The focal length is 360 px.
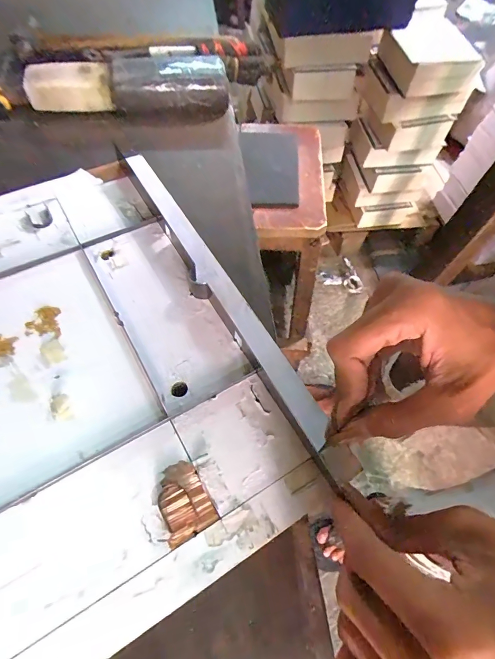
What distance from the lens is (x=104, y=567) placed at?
0.188 metres

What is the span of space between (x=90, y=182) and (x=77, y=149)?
5.45 inches

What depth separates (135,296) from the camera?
27.0 centimetres

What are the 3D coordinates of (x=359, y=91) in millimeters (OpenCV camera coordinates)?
(306, -650, 975)

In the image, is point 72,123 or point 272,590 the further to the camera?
point 72,123

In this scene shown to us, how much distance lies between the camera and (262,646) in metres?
0.191

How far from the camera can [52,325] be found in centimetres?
25.2

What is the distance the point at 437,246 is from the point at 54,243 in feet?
2.723

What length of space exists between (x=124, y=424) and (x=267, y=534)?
10.6 centimetres

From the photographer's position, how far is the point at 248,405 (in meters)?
0.234

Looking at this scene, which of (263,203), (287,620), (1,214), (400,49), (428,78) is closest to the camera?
(287,620)

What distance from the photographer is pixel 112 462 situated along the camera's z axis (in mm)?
213

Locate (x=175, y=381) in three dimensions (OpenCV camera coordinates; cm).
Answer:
(-4.8, 3.5, 23.8)

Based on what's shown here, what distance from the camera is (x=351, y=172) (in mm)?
1213

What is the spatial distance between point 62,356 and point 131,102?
0.313 metres

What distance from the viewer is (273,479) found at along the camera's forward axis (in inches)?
8.42

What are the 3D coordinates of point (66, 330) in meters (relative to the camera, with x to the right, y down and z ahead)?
(-0.126, 0.001, 0.250)

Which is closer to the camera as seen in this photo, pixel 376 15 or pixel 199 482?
pixel 199 482

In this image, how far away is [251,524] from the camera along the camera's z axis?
202 mm

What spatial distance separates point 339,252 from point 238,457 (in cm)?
122.5

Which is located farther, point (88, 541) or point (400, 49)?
point (400, 49)

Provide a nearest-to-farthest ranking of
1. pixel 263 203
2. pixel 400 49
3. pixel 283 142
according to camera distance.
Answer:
pixel 263 203, pixel 283 142, pixel 400 49

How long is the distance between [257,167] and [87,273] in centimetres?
50.5
